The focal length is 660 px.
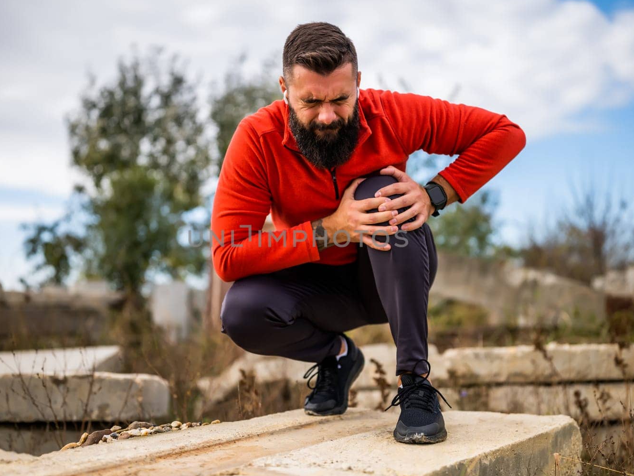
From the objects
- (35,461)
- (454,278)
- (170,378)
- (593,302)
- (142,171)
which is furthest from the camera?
(142,171)

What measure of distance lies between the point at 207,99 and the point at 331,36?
1296 cm

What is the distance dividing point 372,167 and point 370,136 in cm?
14

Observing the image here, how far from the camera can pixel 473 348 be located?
188 inches

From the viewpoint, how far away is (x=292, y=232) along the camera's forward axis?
2.73 metres

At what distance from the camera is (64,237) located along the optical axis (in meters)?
10.6

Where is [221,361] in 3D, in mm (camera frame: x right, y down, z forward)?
(-756, 970, 5208)

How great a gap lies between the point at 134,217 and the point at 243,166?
1076 centimetres

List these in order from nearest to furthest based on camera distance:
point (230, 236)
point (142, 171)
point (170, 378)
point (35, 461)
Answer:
point (35, 461) → point (230, 236) → point (170, 378) → point (142, 171)

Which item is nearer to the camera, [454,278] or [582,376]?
[582,376]

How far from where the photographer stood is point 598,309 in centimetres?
702

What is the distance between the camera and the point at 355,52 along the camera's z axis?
110 inches

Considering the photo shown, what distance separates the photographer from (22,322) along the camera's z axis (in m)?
6.45

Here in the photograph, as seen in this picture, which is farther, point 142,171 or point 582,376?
point 142,171

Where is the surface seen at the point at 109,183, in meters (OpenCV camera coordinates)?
(-4.49, -1.18, 14.20)

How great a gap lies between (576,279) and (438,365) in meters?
5.82

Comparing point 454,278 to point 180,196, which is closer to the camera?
point 454,278

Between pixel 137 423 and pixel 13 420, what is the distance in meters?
1.65

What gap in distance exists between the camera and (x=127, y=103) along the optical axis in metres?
16.0

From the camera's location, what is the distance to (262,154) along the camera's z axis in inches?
110

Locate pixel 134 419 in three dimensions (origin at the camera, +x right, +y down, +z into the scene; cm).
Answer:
(-111, 111, 401)

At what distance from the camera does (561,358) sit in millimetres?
4651

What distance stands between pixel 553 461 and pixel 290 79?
1902mm
